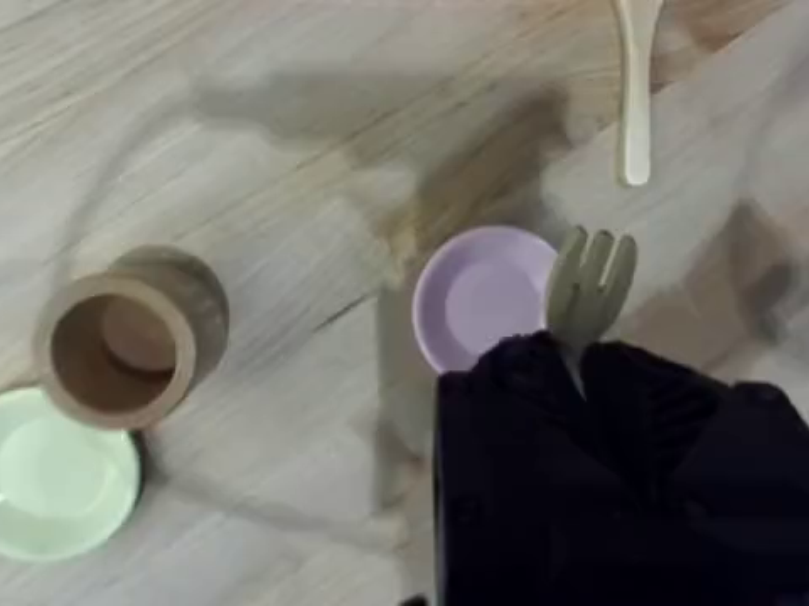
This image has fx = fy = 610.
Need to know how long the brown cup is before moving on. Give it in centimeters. about 8.0 centimeters
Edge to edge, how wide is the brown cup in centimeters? about 5.5 centimeters
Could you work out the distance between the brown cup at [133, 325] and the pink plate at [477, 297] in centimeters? about 15.5 centimeters
